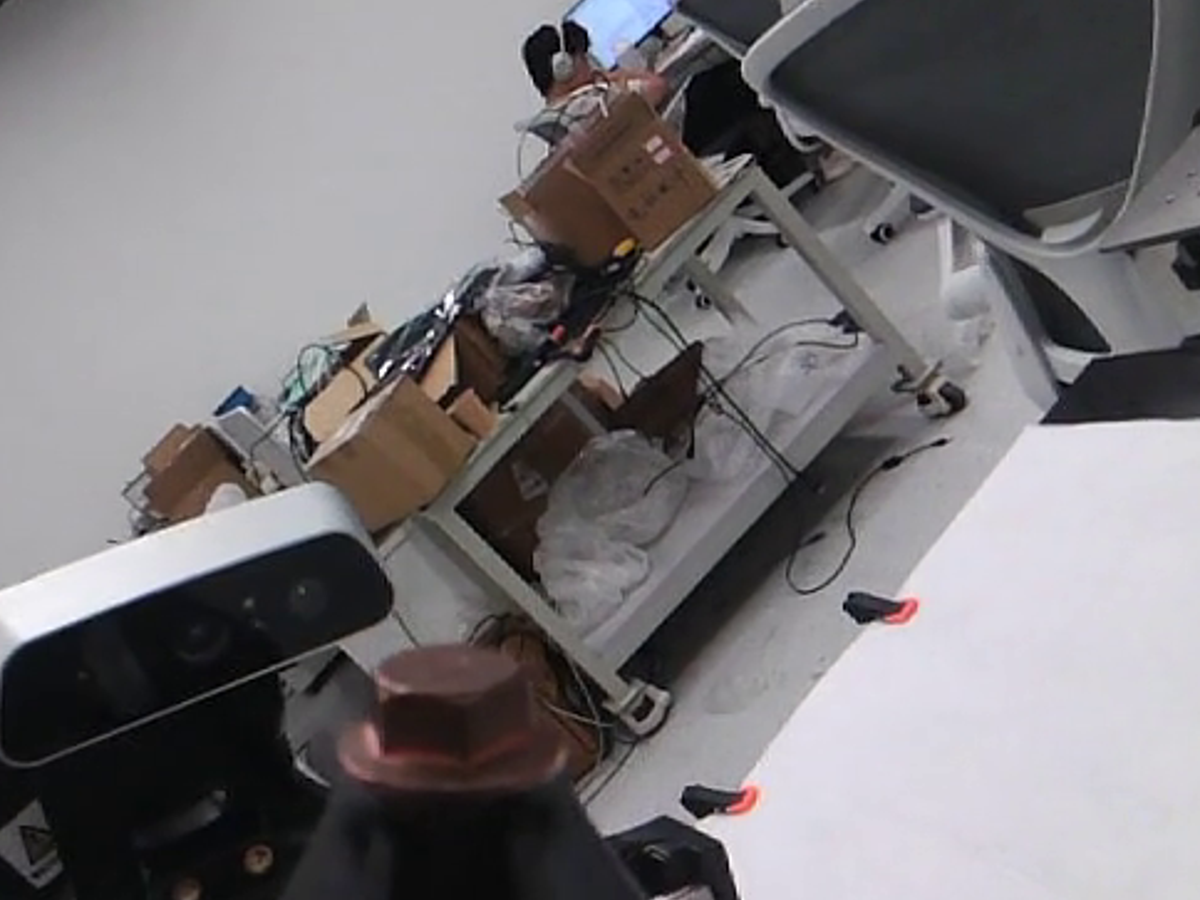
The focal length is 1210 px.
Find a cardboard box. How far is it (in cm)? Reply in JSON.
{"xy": [623, 179], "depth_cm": 235.7}
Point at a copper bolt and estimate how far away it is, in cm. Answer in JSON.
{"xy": [459, 725], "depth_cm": 10.1}
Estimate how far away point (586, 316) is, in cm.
237.7
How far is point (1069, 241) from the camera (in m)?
1.253
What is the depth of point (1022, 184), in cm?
130.8
